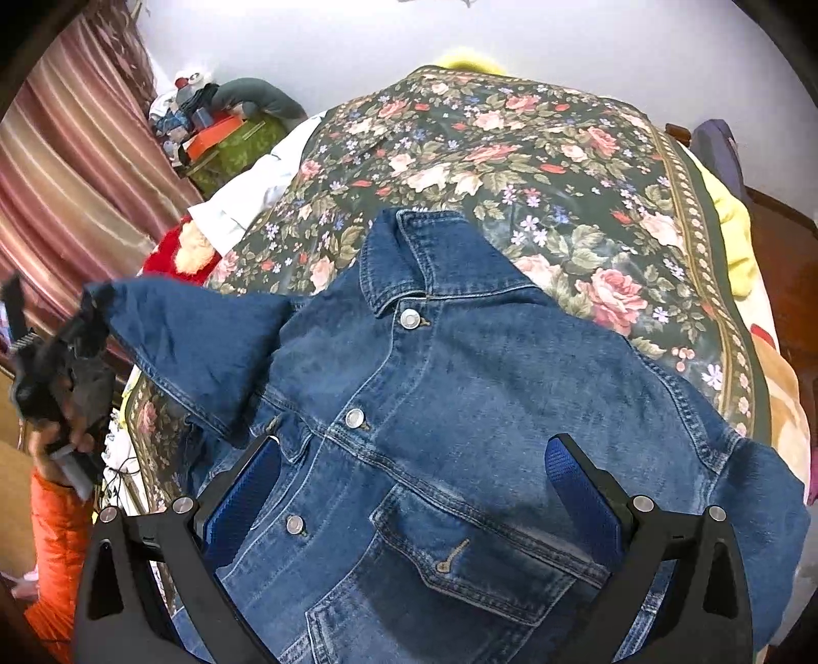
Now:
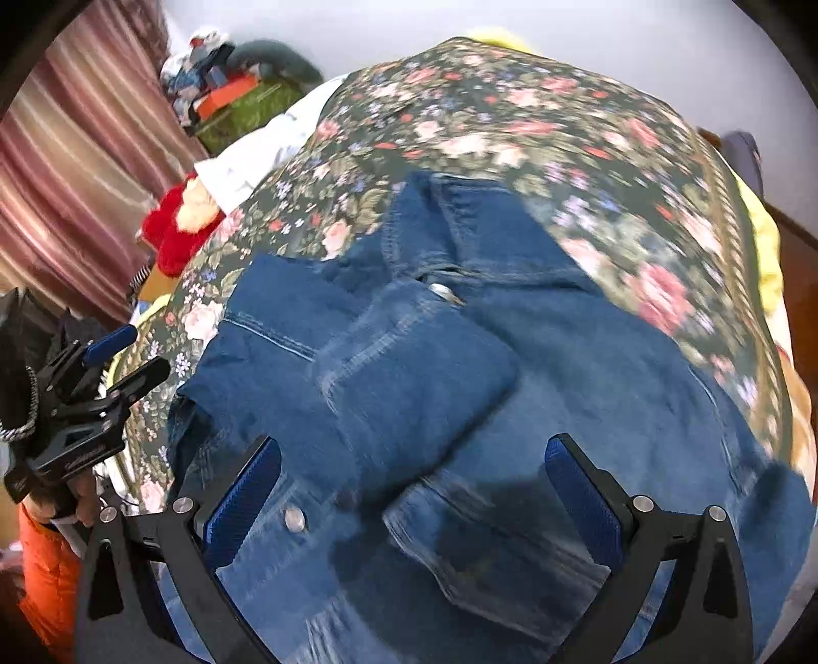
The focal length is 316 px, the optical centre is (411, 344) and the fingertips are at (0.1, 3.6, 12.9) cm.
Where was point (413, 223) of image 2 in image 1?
[384, 257]
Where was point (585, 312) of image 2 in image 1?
[538, 323]
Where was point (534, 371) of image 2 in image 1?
[493, 378]
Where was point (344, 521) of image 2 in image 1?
[338, 522]
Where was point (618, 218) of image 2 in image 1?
[572, 230]
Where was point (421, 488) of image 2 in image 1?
[399, 488]
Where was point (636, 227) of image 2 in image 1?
[590, 236]
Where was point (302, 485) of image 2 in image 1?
[301, 492]
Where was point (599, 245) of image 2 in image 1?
[553, 258]
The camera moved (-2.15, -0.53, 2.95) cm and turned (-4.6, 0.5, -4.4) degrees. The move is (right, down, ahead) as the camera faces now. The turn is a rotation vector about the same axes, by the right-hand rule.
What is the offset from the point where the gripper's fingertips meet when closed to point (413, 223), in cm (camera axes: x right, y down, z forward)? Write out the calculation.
Same point in image 1: (384, 257)
Lens distortion: small
Without the rotation = (384, 257) rotated by (4.6, -0.5, 4.4) degrees = (388, 227)
Disparity in x = 388 - 413 = -25 px
Pixels from centre = 388 - 411 = -23 px
Depth = (focal length * move right - pixels from centre * move ahead) / disparity = (316 * (-2.15) - (-23) * 2.95) / (-25) = (-679.4 - (-67.85)) / (-25) = -611.55 / (-25) = 24.5 cm
Right of the camera: about 0.2 cm
Down from the camera: about -9.8 cm
Offset = (right, down, depth) - fingertips = (0.2, -9.8, 24.5) - (0.1, 3.6, 12.9) = (0.1, -13.4, 11.6) cm
If I closed now, would that point be between the fingertips? no
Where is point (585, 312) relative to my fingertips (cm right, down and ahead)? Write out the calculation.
Same point in image 1: (538, 323)
Lens distortion: too large to triangulate
Depth by eye: about 17.0 cm
Right of the camera: about 10.5 cm
Down from the camera: about -1.9 cm
Offset = (right, down, depth) - fingertips = (10.5, -1.9, 17.0) - (0.1, 3.6, 12.9) = (10.4, -5.5, 4.1) cm
If I closed now, would that point be between the fingertips? no
